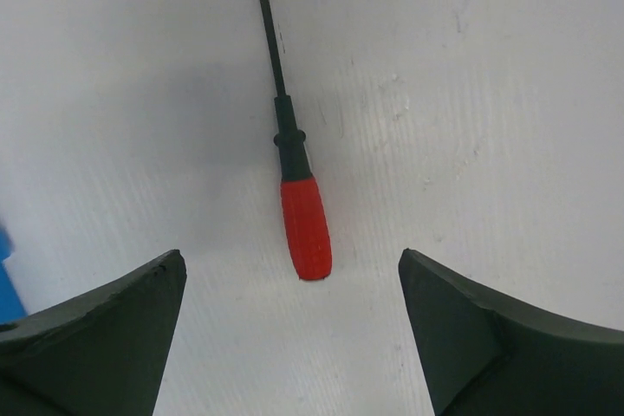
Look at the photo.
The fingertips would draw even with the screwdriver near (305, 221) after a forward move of 3.7 centimetres.
